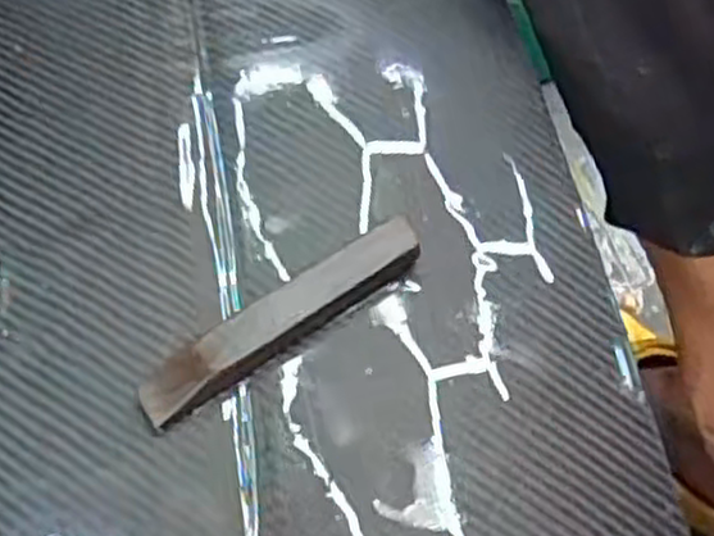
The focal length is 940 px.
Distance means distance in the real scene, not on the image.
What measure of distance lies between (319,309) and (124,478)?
109 mm

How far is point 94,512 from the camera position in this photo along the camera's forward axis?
38.7 centimetres

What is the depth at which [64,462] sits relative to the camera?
0.40 m

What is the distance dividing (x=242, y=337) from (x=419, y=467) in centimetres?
9.2

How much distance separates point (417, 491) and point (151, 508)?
0.11m

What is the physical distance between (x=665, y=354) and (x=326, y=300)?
340 millimetres

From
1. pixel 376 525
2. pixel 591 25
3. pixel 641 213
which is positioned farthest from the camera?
pixel 641 213

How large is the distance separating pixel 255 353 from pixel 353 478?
66 millimetres

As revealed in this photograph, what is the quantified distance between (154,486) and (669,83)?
0.33 meters

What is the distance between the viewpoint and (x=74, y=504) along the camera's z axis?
1.276 ft

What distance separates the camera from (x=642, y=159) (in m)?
0.54

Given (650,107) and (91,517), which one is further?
(650,107)

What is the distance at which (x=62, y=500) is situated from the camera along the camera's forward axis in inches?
15.36

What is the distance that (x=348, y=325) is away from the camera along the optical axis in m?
0.42

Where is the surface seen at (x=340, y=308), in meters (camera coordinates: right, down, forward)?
(-0.007, 0.018, 0.413)

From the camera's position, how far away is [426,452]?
1.284 ft

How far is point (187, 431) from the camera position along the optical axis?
0.40m

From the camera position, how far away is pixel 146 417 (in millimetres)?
401

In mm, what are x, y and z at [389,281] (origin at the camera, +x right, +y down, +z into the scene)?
(14, 6, 419)

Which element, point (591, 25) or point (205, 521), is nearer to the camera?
point (205, 521)

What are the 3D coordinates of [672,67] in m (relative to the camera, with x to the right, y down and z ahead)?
(0.165, -0.105, 0.497)

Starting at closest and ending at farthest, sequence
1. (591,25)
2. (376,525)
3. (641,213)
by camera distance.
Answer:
(376,525), (591,25), (641,213)

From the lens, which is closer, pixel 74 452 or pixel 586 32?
pixel 74 452
